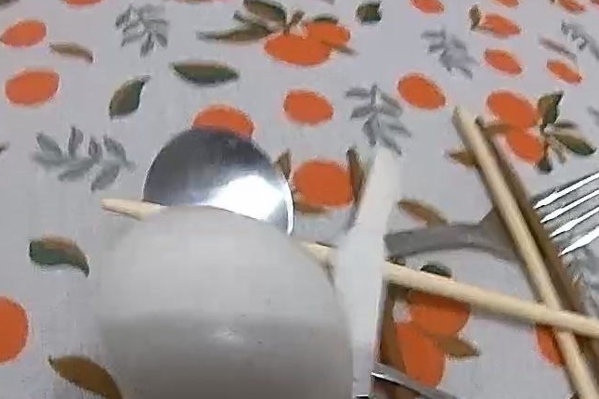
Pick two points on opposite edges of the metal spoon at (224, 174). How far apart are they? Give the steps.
True size ≈ 3.9 cm
Edge pixels: (154, 160), (289, 188)
Size in pixels = √((289 − 154)² + (188 − 160)²) = 138 px
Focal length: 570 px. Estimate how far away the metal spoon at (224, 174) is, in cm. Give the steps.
Distance from the camera = focal length × true size / size in pixels = 570 × 3.9 / 138 = 16.1 cm
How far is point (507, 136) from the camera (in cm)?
22.5
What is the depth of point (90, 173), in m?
0.180
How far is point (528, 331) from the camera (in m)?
0.176
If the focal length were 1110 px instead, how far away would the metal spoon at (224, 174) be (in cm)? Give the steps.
Distance from the camera = focal length × true size / size in pixels = 1110 × 3.9 / 138 = 31.4 cm
